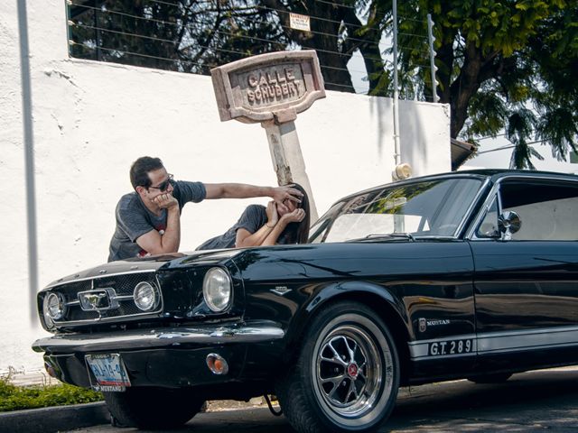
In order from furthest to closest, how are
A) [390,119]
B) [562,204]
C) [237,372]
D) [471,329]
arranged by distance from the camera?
[390,119], [562,204], [471,329], [237,372]

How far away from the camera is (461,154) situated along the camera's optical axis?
14656 millimetres

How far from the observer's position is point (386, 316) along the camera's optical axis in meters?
4.91

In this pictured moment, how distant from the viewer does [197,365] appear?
432 centimetres

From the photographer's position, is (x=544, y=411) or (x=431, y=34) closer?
(x=544, y=411)

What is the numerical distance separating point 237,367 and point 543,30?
13.7 metres

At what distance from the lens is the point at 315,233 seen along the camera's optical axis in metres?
6.33

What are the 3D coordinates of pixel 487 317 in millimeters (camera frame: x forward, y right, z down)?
(5191, 1101, 559)

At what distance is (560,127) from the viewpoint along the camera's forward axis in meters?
18.2

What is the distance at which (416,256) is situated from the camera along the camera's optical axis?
5.03 meters

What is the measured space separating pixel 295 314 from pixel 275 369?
28 centimetres

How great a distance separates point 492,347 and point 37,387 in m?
3.29

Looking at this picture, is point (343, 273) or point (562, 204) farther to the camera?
point (562, 204)

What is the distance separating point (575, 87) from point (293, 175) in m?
10.5

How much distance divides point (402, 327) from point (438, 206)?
1.01 metres

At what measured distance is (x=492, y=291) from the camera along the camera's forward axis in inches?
206

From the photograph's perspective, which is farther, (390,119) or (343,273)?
(390,119)

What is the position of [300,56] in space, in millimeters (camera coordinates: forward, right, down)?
(8672, 105, -1487)

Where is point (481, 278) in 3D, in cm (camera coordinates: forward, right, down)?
(520, 107, 34)

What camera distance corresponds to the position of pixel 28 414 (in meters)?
5.75

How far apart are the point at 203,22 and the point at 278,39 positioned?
4.11 ft

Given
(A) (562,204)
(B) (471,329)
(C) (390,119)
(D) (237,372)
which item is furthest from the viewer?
(C) (390,119)

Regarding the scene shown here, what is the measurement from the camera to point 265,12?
16141 millimetres
